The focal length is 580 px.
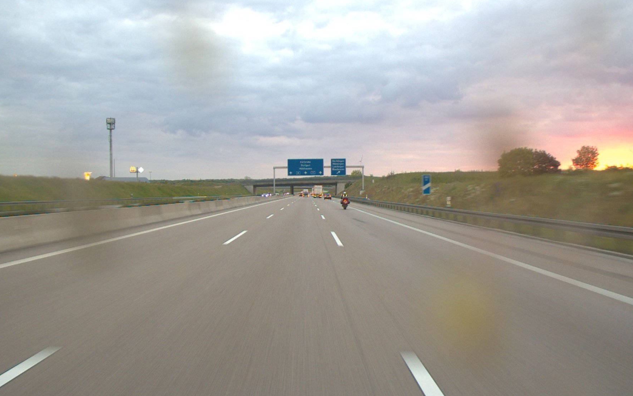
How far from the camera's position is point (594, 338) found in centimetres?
623

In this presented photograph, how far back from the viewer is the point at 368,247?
16327mm

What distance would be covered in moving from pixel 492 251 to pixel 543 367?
1071cm

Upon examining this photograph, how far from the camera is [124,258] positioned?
515 inches

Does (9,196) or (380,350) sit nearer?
(380,350)

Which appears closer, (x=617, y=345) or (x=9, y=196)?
(x=617, y=345)

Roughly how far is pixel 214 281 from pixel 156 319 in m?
2.92

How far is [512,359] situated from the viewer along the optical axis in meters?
5.37

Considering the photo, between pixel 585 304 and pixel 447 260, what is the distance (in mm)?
5411

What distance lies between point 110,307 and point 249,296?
1.94m

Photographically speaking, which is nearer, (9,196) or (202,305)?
(202,305)

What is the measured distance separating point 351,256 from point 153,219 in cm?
1595

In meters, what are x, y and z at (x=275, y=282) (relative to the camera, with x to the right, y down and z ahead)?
(-0.70, 1.38, 9.87)

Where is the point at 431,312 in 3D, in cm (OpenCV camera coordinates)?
(149, 142, 748)

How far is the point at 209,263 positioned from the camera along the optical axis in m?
12.4

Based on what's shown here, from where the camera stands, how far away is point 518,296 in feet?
28.7

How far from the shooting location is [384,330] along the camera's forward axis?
6.43 metres

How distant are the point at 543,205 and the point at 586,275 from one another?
19.9 m

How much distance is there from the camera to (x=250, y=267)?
11831 millimetres

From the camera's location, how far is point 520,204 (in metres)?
33.3

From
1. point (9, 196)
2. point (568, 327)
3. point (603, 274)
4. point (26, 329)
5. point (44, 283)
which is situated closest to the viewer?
point (26, 329)

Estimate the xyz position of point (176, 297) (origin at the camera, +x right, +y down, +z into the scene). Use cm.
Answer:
(-204, 138, 840)

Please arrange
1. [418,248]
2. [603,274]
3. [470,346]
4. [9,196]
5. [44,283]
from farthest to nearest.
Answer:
[9,196] → [418,248] → [603,274] → [44,283] → [470,346]
